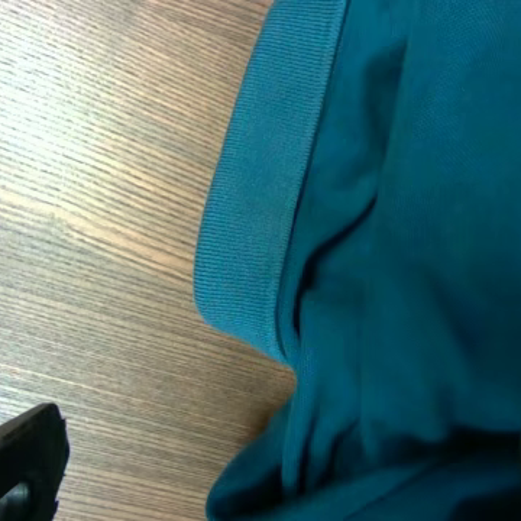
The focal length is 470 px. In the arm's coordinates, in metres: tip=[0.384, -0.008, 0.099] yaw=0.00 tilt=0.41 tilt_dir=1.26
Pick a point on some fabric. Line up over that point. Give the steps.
Fabric: at (478, 246)
Spot straight below the gripper: (266, 339)
Offset right in the image ≈ 0.075 m
Offset up in the image ≈ 0.035 m
Image right, in the arm's axes = (cos(yaw), sin(yaw)) = (cos(0.00), sin(0.00)) = (1.000, 0.000)
Image up, in the arm's axes = (-sin(yaw), cos(yaw)) = (0.000, 1.000)
Move = offset right × image right + offset up × image up = 0.075 × (1.000, 0.000) + 0.035 × (0.000, 1.000) = (0.075, 0.035) m
Goal = tip + move = (0.384, -0.008) + (0.075, 0.035) = (0.459, 0.027) m
Length of the move = √(0.075² + 0.035²) = 0.083 m
Lined up to begin with (within 0.02 m)? 0.083 ≥ 0.02, so no
